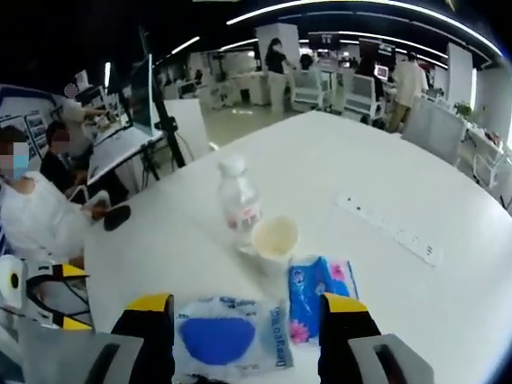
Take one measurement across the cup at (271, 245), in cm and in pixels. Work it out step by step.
Actual span ≈ 5.5 cm
Opposite edges: (253, 245), (295, 245)
Apparent span = 295 − 253 = 42 px
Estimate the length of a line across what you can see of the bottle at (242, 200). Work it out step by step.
Actual span ≈ 5.5 cm
Opposite edges: (222, 206), (259, 196)
Apparent span = √((259 − 222)² + (206 − 196)²) = 38 px
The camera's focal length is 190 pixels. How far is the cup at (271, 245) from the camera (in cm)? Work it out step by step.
Depth = focal length × actual span / apparent span = 190 × 5.5 / 42 = 24.9 cm
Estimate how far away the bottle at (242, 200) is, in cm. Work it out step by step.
Depth = focal length × actual span / apparent span = 190 × 5.5 / 38 = 27.5 cm
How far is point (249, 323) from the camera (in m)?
0.235
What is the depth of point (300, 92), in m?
2.369
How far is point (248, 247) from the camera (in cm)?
33.2
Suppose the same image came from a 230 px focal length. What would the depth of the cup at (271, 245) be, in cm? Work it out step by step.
Depth = focal length × actual span / apparent span = 230 × 5.5 / 42 = 30.1 cm
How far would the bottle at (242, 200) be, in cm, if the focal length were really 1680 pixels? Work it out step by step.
Depth = focal length × actual span / apparent span = 1680 × 5.5 / 38 = 243.2 cm
